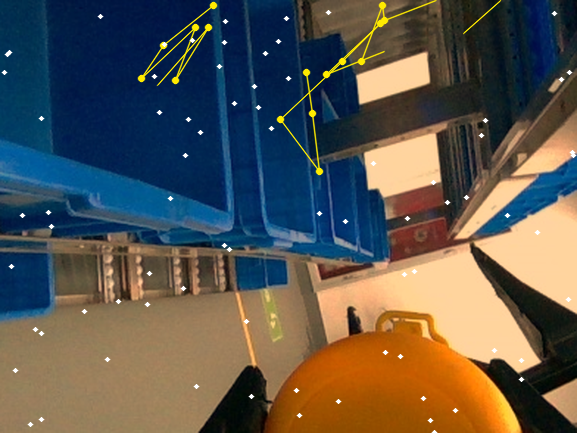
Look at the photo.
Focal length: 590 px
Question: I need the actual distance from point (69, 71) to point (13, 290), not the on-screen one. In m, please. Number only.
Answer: 0.693

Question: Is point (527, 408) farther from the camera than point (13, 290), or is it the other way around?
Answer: point (13, 290)

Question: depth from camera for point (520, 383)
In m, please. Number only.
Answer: 0.084

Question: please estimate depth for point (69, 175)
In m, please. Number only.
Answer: 0.274

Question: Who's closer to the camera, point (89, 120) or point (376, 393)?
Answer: point (376, 393)

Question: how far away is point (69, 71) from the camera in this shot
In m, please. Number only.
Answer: 0.543

